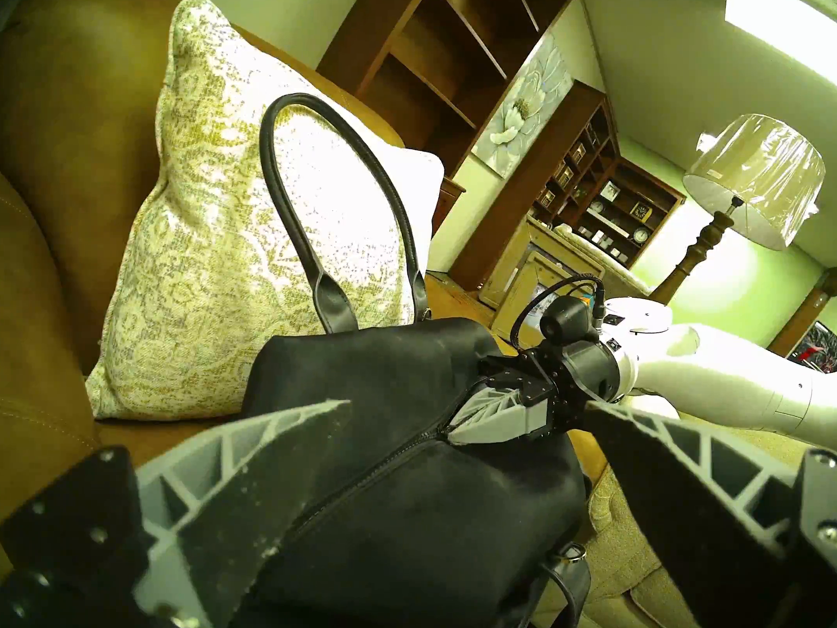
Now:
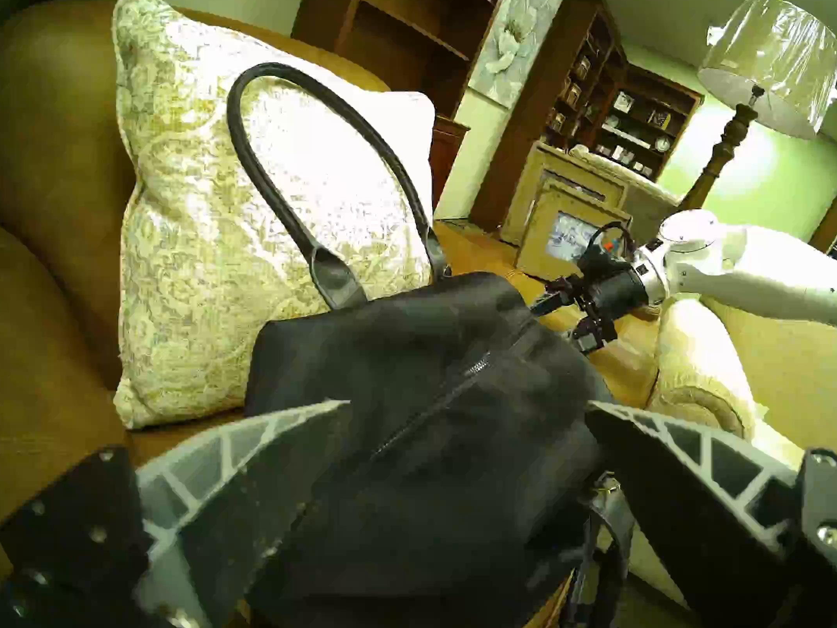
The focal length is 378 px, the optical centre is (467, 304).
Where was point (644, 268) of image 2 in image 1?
[616, 343]
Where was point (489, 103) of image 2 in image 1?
[487, 170]
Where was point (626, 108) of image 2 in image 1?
[611, 196]
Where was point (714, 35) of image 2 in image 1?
[705, 142]
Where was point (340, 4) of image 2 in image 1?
[369, 52]
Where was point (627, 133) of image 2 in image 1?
[609, 220]
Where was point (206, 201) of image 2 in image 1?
[226, 215]
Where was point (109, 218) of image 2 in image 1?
[118, 204]
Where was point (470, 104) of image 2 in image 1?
[470, 168]
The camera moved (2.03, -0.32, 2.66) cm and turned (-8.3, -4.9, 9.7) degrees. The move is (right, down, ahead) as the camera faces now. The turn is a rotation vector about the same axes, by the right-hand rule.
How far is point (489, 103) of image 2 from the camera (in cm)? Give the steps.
Same point in image 1: (487, 170)
Lens distortion: small
With the camera's turn undone = (487, 170) rotated by (8.3, 4.9, -9.7) degrees = (492, 99)
Parallax in y = 99 - 103 = -4 px, too small to triangulate
Estimated depth ≈ 288.7 cm
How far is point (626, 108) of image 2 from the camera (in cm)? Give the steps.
Same point in image 1: (611, 196)
Lens distortion: too large to triangulate
Estimated depth ≈ 410.0 cm
